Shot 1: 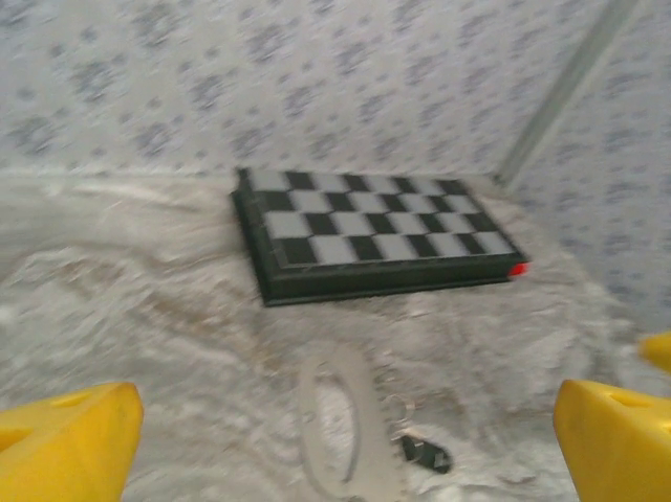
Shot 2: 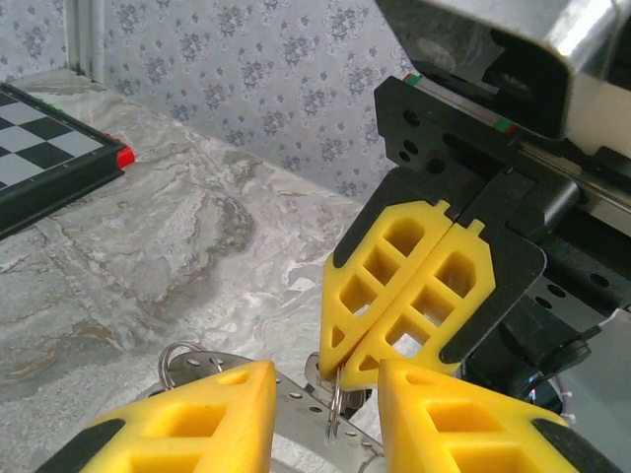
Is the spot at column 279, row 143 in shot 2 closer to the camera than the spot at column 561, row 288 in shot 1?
no
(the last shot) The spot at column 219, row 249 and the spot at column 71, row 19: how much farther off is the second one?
around 185 millimetres
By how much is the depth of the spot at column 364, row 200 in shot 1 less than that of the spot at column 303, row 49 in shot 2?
95 millimetres
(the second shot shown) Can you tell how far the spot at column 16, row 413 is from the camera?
around 272 millimetres
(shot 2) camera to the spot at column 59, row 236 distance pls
around 395 millimetres
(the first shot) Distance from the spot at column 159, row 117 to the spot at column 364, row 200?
around 261 millimetres
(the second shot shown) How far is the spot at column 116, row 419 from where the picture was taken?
around 65 millimetres
